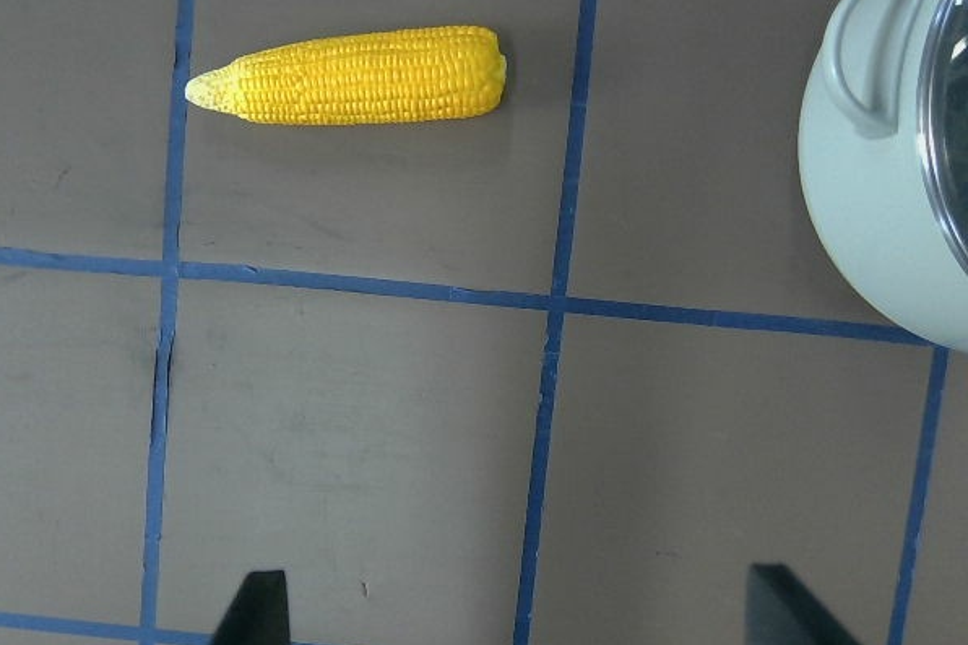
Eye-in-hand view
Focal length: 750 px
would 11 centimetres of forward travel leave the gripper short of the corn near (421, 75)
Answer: yep
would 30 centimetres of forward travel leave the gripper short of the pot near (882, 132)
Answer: nope
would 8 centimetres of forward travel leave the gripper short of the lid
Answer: yep
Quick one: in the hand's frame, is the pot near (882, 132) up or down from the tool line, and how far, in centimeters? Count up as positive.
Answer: 12.0
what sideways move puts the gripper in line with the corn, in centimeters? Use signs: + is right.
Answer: -3.0
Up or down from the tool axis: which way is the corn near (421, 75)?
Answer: up
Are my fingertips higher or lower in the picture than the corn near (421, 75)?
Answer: lower
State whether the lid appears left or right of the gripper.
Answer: right
